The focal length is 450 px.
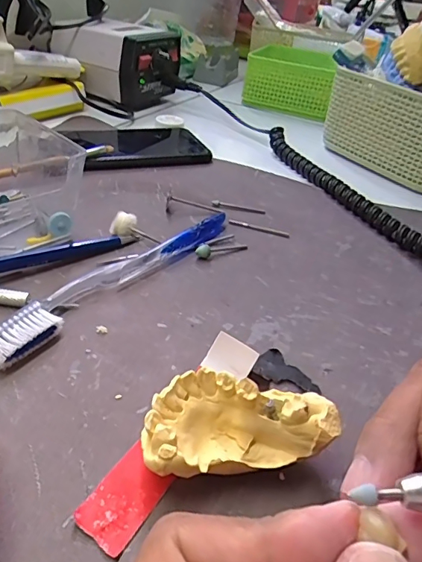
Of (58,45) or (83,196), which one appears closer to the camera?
(83,196)

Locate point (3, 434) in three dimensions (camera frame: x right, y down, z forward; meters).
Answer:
(-0.082, 0.061, 0.176)

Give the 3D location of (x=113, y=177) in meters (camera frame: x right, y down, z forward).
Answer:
(-0.082, -0.088, 0.369)

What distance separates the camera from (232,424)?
17.8 cm

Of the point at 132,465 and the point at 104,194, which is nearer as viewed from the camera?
the point at 132,465

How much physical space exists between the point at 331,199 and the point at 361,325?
0.518ft

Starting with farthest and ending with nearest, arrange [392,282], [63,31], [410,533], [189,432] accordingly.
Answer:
[63,31] → [392,282] → [189,432] → [410,533]

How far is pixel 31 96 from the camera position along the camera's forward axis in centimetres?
43.9

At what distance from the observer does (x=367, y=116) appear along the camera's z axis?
17.57 inches

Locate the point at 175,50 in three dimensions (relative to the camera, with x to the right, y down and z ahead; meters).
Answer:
(-0.043, -0.285, 0.534)

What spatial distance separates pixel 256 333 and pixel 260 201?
15.5cm

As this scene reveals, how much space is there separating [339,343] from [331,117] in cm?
31.3

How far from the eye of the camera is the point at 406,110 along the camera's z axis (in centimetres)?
41.4

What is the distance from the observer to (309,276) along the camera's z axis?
29.8cm

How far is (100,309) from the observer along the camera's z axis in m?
0.24

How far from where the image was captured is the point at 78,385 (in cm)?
20.0

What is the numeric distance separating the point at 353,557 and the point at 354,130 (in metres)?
0.43

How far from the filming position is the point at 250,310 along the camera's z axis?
262mm

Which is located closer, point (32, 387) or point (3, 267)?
point (32, 387)

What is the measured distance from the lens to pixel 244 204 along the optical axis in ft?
1.19

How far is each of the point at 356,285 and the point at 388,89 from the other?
0.743ft

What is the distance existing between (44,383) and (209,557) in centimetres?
12.0

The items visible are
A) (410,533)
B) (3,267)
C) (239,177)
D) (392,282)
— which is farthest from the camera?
(239,177)
